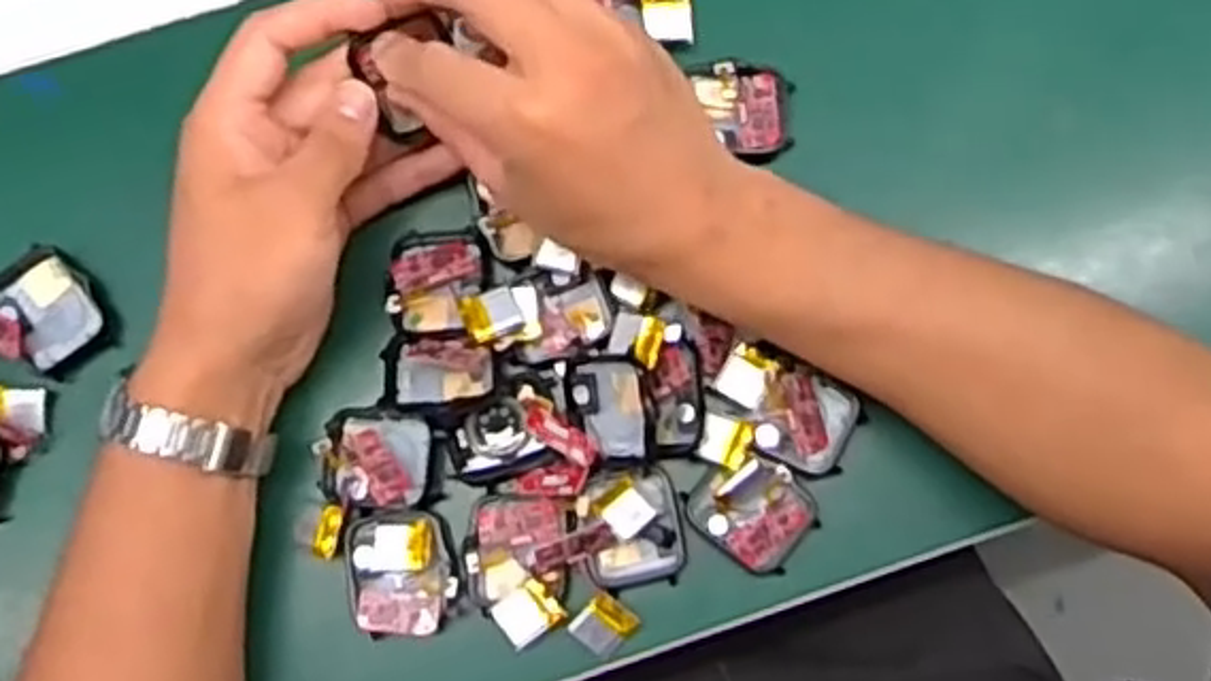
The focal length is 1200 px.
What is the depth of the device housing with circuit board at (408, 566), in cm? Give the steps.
Edges: (401, 511), (401, 636)
Physical size ~ 4.7 cm
Apparent size = 636 - 511 = 125 px
Distance = focal length * physical size / apparent size = 1200 * 4.7 / 125 = 45.1 cm
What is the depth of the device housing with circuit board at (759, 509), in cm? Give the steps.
Edges: (707, 474), (798, 544)
Physical size ~ 4.4 cm
Apparent size = sqrt((798 - 707)**2 + (544 - 474)**2) = 115 px
Distance = focal length * physical size / apparent size = 1200 * 4.4 / 115 = 45.9 cm
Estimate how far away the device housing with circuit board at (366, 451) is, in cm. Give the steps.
Edges: (313, 452), (434, 452)
Physical size ~ 4.6 cm
Apparent size = 434 - 313 = 121 px
Distance = focal length * physical size / apparent size = 1200 * 4.6 / 121 = 45.6 cm
